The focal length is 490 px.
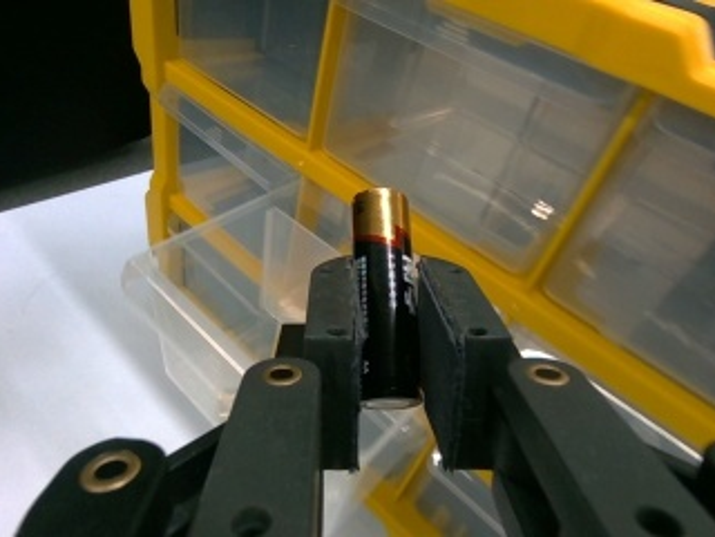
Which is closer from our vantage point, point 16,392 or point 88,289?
point 16,392

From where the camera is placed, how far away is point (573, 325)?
7.23 inches

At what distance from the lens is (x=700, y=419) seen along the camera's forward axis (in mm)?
164

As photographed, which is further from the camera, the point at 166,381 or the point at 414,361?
the point at 166,381

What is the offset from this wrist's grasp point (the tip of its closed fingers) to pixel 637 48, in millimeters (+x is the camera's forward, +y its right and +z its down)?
(17, 68, -65)

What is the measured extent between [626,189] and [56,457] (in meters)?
0.35

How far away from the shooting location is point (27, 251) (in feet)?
1.44

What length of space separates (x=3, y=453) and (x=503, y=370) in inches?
14.12

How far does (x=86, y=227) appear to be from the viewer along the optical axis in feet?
1.57

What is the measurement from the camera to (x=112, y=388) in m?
0.36

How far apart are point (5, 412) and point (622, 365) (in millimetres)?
376

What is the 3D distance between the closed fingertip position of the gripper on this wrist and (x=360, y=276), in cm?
0.7

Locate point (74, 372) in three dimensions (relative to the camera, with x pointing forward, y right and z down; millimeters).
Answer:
(360, -214, 78)

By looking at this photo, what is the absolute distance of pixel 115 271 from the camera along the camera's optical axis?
0.44 meters

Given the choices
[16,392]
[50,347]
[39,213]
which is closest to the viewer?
[16,392]

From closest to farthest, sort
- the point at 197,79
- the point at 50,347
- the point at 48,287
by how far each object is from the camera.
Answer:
the point at 197,79 → the point at 50,347 → the point at 48,287

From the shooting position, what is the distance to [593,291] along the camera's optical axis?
178mm

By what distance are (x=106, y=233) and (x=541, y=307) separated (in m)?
0.43

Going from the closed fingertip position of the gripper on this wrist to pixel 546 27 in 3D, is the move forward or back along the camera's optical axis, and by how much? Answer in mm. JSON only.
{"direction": "forward", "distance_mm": 30}

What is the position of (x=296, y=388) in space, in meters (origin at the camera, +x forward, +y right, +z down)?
(0.068, -0.009, 0.017)

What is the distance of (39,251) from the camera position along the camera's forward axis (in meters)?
0.44

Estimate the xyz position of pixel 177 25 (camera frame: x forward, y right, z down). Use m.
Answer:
(0.279, -0.105, -0.141)

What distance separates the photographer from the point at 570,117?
0.16 meters

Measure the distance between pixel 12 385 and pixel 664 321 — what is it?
1.313ft

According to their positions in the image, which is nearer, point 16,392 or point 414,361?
point 414,361

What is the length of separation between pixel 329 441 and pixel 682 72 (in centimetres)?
12.6

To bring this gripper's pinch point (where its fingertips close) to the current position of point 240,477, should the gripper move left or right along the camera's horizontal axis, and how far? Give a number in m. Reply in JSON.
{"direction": "left", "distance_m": 0.019}
